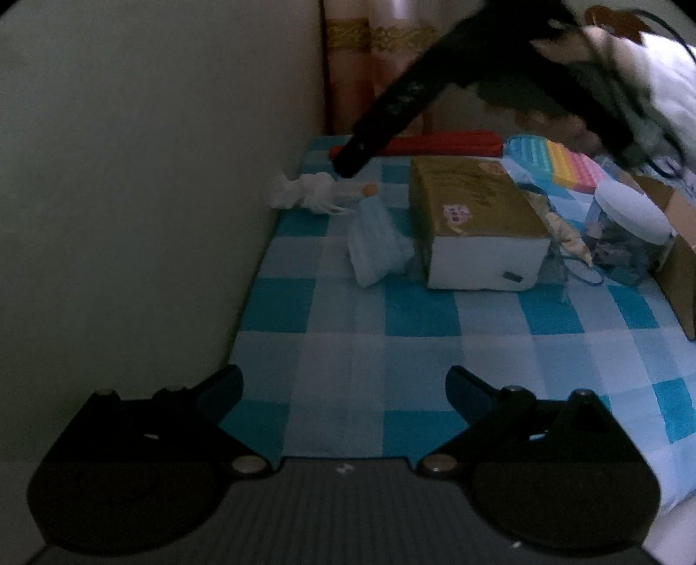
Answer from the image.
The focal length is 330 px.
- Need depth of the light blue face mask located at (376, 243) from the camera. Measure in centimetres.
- 24 cm
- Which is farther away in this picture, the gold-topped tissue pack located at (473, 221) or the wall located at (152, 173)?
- the gold-topped tissue pack
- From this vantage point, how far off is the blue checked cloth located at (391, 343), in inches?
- 8 in
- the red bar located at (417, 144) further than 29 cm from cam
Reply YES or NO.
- YES
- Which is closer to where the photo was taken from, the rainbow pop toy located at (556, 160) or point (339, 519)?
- point (339, 519)
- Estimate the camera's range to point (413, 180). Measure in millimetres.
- 288 mm
